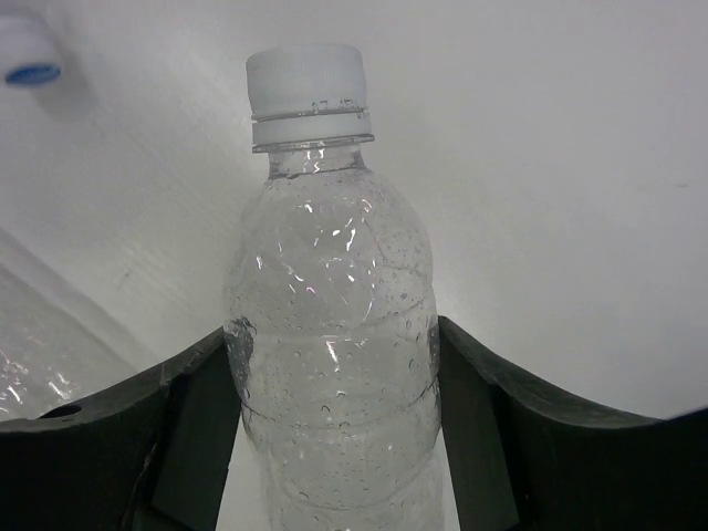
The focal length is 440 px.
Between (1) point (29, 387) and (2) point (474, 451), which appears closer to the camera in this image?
(2) point (474, 451)

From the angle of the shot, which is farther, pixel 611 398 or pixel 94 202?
pixel 611 398

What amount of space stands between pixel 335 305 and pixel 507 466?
58mm

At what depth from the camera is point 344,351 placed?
119 mm

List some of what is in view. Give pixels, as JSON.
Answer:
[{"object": "clear bottle", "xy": [326, 321]}]

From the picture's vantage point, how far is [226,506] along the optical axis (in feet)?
0.906

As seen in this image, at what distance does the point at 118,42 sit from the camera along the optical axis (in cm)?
22.2

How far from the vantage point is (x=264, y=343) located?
0.120 metres

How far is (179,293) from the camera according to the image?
0.802 feet

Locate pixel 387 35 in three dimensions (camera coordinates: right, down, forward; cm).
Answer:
(1.8, -13.1, 24.5)

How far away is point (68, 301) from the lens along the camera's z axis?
235 mm

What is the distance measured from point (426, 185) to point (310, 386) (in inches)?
6.91

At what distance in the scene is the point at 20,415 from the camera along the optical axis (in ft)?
0.806

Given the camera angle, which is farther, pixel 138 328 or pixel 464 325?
pixel 464 325

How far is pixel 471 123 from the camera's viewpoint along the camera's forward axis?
0.262 meters

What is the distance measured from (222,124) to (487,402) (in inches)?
8.30

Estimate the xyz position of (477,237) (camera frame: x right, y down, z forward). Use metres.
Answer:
(0.076, -0.020, 0.276)
